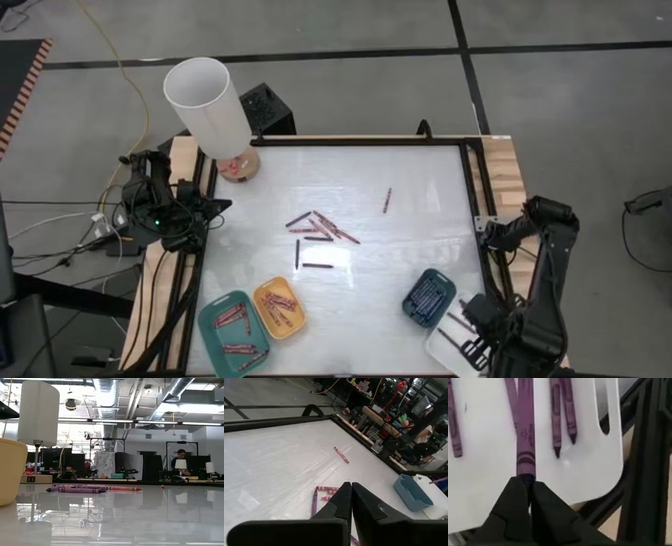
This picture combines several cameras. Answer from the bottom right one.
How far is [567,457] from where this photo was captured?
0.276 m

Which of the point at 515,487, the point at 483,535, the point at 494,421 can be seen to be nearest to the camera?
the point at 483,535

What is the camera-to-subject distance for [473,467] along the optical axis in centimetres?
25.3

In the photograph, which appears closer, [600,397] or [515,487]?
[515,487]

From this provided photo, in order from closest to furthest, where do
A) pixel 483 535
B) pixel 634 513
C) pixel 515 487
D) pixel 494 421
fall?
1. pixel 483 535
2. pixel 515 487
3. pixel 634 513
4. pixel 494 421

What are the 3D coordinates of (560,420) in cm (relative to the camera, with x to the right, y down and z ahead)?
(-0.1, -3.9, 26.1)

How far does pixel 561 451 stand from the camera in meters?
0.275

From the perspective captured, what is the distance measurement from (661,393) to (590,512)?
0.432 ft

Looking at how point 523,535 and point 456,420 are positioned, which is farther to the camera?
point 456,420

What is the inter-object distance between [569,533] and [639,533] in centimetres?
11.9

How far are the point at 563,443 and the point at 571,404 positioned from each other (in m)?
0.038

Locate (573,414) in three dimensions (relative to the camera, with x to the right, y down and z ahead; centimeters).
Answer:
(1.1, -4.4, 26.1)

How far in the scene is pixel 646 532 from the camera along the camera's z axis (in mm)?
176

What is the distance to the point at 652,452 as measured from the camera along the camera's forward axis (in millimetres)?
214

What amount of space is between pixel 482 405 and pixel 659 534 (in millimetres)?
168

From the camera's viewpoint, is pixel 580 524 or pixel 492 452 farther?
pixel 492 452

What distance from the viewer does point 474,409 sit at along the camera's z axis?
0.236 meters

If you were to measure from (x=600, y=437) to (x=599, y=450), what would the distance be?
0.52 inches

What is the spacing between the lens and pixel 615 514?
0.307 m

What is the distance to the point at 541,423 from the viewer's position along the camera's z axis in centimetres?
26.0

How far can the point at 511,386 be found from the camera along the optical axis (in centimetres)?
23.7

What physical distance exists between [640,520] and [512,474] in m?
0.129

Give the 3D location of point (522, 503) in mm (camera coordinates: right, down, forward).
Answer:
(-11, 12, 80)
